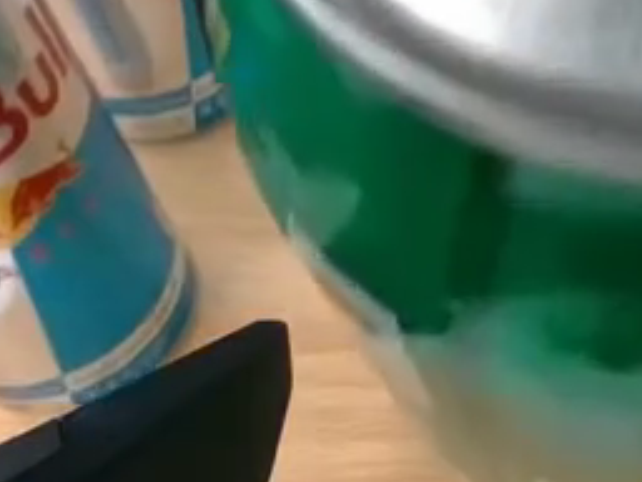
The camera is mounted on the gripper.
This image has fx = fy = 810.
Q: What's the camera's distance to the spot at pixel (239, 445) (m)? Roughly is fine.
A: The depth is 0.10 m.
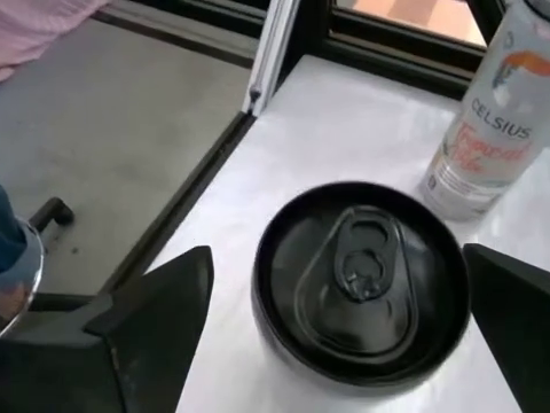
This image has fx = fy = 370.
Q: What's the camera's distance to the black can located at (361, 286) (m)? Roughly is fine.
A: The depth is 0.09 m.
